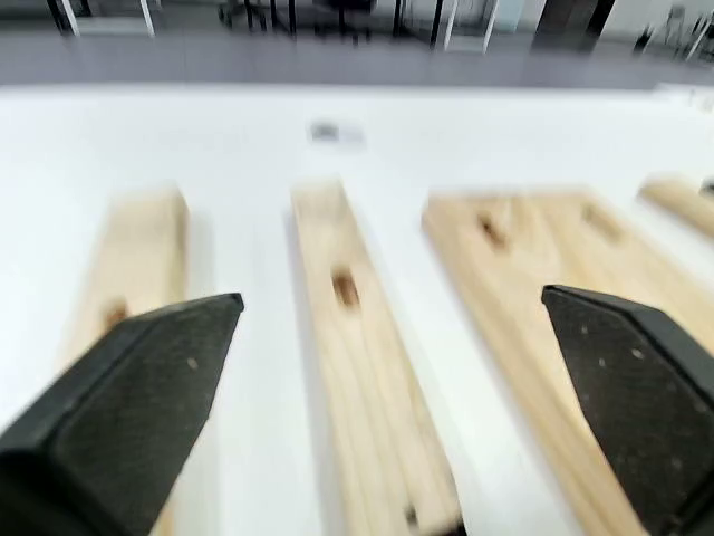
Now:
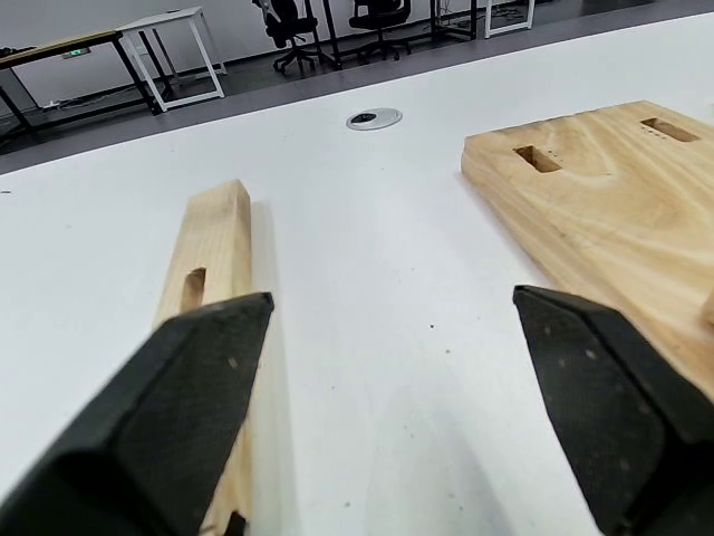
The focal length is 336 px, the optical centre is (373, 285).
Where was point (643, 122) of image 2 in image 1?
[583, 212]
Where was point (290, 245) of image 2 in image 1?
[235, 277]
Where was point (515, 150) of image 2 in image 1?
[475, 220]
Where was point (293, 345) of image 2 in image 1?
[232, 414]
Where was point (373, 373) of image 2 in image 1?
[321, 457]
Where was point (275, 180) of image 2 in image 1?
[219, 186]
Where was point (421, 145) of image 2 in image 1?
[382, 178]
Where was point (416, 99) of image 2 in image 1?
[380, 121]
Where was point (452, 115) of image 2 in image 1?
[414, 149]
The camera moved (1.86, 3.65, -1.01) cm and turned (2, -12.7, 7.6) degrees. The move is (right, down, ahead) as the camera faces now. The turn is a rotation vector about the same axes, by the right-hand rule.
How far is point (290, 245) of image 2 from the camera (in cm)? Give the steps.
In image 1: (235, 277)
Lens distortion: small
With the camera's turn undone = (235, 277) rotated by (-2, 12.7, -7.6) degrees = (317, 301)
Disparity in y = 301 - 245 = 56 px
Pixels from centre = 301 - 285 = 16 px
Depth = (focal length × move down - pixels from centre × move ahead) / disparity = (336 × 3.65 - 16 × (-1.01)) / 56 = (1226.4 - (-16.16)) / 56 = 1242.56 / 56 = 22.2 cm
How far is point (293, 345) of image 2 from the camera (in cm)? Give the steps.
In image 1: (232, 414)
Lens distortion: small
With the camera's turn undone = (232, 414) rotated by (-2, 12.7, -7.6) degrees = (330, 432)
Disparity in y = 432 - 345 = 87 px
Pixels from centre = 432 - 285 = 147 px
Depth = (focal length × move down - pixels from centre × move ahead) / disparity = (336 × 3.65 - 147 × (-1.01)) / 87 = (1226.4 - (-148.47)) / 87 = 1374.87 / 87 = 15.8 cm
